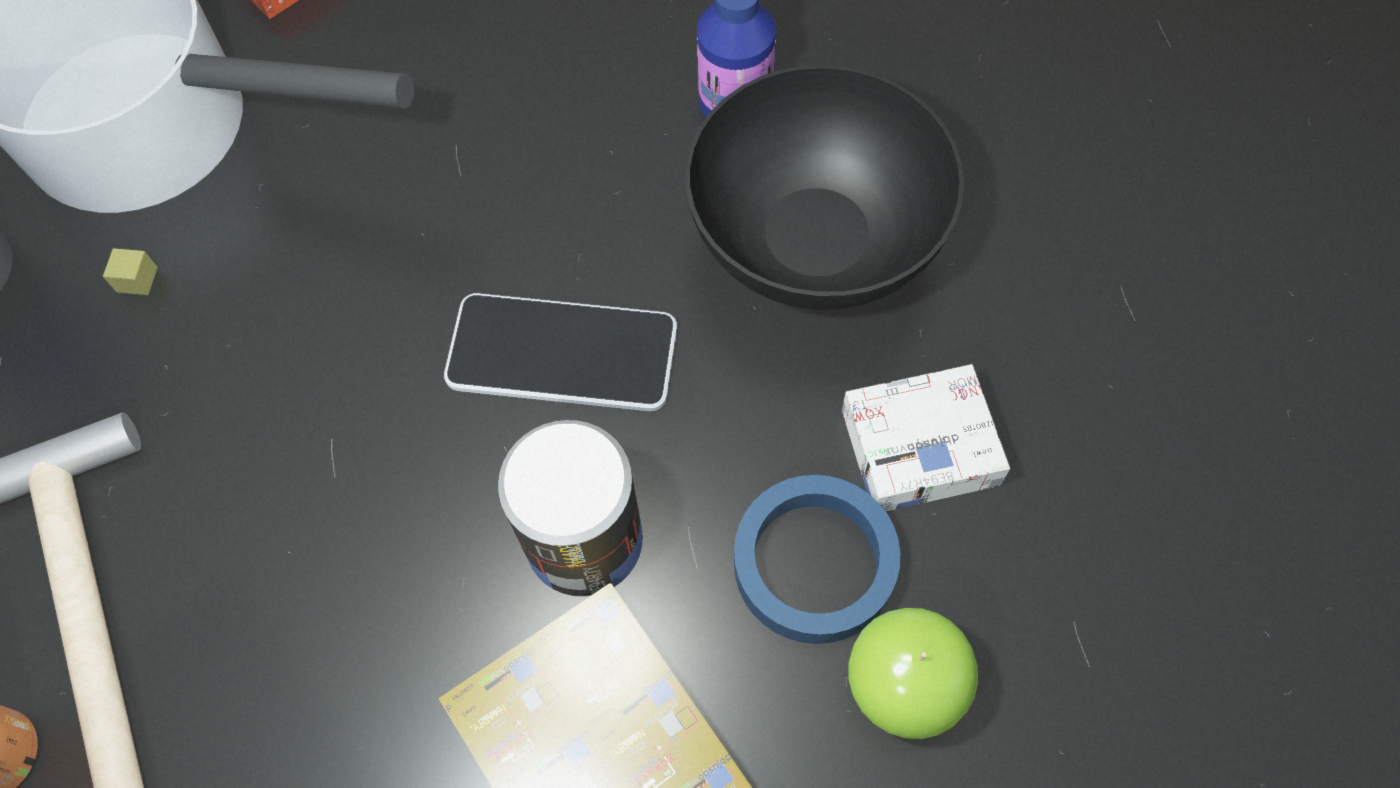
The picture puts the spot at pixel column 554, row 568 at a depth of 70.8 cm.
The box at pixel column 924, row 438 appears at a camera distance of 76.8 cm.
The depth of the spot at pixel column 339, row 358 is 83.4 cm.
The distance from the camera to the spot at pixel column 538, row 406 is 81.6 cm.
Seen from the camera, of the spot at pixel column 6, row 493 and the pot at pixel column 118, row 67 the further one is the pot at pixel column 118, row 67.
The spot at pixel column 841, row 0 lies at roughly 95.9 cm from the camera.
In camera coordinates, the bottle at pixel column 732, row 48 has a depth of 83.5 cm.
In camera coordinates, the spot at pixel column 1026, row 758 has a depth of 71.5 cm.
